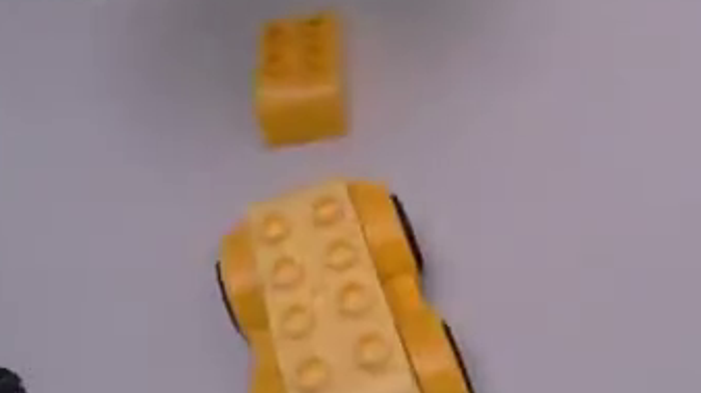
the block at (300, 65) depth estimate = 12 in
